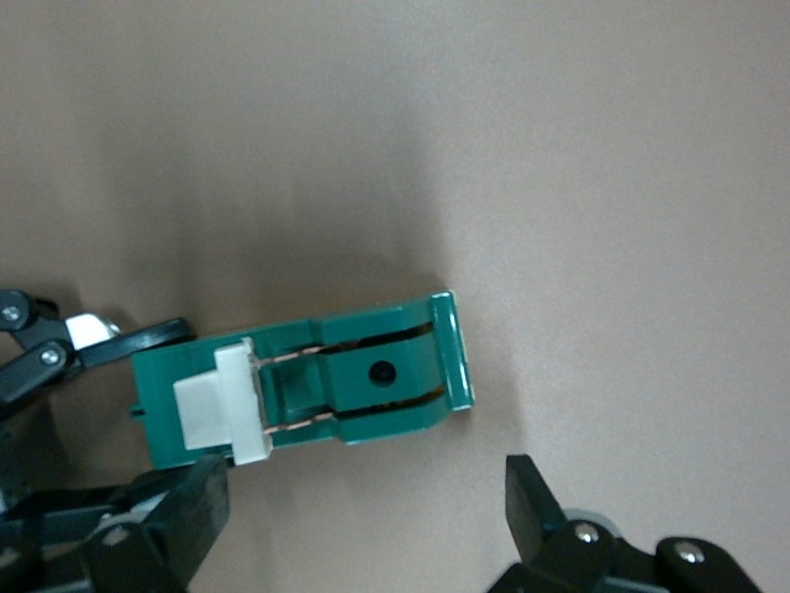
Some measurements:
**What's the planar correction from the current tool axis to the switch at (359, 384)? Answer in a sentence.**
0.1 centimeters left and 3.3 centimeters up should do it.

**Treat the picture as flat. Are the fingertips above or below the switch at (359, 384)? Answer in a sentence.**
In the picture, the fingertips are below the switch at (359, 384).

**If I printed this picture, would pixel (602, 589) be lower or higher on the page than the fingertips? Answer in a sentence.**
Pixel (602, 589) is lower in the picture.

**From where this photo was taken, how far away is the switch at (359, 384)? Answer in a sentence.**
The camera is 15.2 centimeters from the switch at (359, 384).

